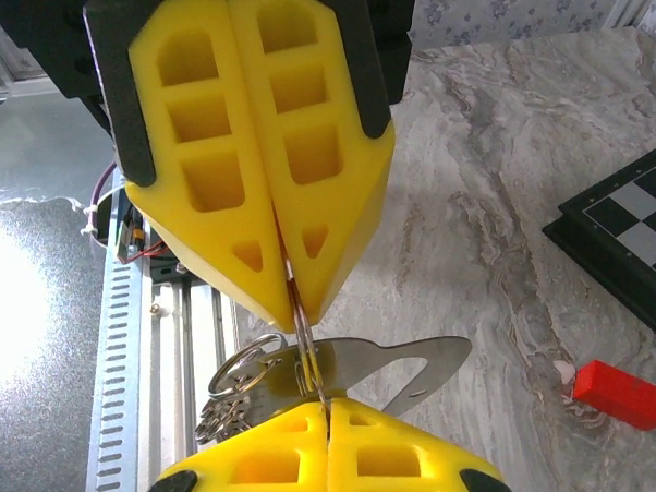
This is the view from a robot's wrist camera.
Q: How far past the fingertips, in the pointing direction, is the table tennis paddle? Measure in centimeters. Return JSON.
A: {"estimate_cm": null}
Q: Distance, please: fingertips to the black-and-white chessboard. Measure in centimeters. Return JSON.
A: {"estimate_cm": 45.0}
